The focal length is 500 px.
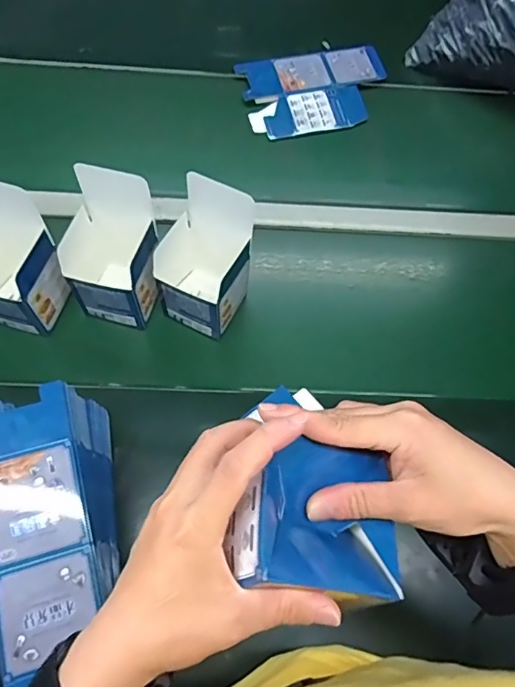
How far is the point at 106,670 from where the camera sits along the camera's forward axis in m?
0.230

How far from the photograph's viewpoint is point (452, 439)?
0.889ft

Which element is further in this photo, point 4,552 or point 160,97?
point 160,97

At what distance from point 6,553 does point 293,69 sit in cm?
76.8

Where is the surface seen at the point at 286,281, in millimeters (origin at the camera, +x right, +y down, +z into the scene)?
(40, -84, 681)

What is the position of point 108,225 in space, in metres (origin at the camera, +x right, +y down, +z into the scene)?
(-0.175, -0.138, 0.588)

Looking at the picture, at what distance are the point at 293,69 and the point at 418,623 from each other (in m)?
0.790

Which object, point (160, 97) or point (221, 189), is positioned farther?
point (160, 97)

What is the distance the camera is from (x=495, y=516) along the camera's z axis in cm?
26.2

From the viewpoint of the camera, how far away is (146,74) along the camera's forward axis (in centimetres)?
77.8

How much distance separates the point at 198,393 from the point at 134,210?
0.226 metres

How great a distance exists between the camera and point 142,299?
61.0 cm

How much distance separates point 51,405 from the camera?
17.82 inches

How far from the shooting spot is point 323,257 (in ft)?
2.287

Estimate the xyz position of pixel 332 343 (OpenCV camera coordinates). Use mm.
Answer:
(101, 0, 678)

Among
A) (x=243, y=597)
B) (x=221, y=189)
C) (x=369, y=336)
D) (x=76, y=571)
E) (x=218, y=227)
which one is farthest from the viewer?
(x=369, y=336)

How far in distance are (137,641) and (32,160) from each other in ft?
2.327

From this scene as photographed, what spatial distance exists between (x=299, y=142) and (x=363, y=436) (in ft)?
2.033

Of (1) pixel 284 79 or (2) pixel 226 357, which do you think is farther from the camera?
(1) pixel 284 79

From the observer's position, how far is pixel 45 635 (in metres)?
0.395

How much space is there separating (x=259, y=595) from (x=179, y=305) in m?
0.402

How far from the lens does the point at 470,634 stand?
20.76 inches

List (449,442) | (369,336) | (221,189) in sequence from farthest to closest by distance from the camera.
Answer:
(369,336) > (221,189) > (449,442)
